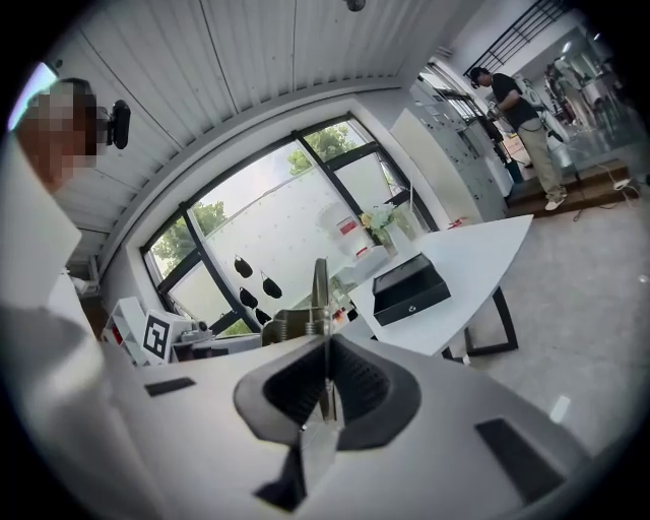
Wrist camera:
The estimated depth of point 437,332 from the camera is 0.30m.
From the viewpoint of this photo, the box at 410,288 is 0.49m away.
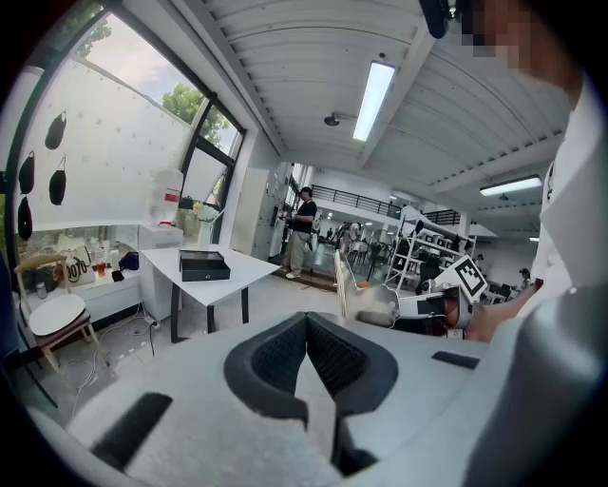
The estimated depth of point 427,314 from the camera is 0.14m.
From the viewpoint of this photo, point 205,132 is 1.51m away.
